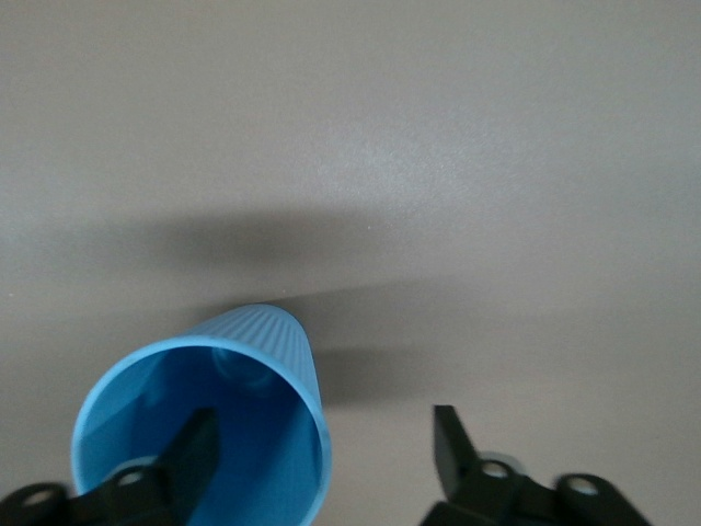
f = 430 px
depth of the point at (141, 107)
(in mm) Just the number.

215

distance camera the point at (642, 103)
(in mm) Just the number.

225

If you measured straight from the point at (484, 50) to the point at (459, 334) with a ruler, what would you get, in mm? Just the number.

152

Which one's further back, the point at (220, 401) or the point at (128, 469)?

point at (220, 401)

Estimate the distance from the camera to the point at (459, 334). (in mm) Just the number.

239

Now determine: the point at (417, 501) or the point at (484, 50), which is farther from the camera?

point at (417, 501)

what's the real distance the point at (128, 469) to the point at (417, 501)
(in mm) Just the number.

193

